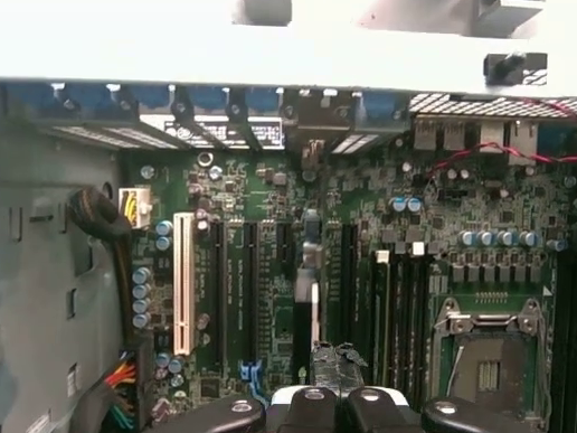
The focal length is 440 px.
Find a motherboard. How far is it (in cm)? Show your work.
Pixel: (412, 251)
Endpoints: (133, 267), (556, 273)
Size in the image = √((556 - 133)² + (273 - 267)²) = 423 px
True size ≈ 27.4 cm
Depth = focal length · true size / size in the image = 440 · 27.4 / 423 = 28.5 cm
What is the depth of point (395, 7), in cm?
29.0
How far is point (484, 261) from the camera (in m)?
0.29
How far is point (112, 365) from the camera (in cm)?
26.4
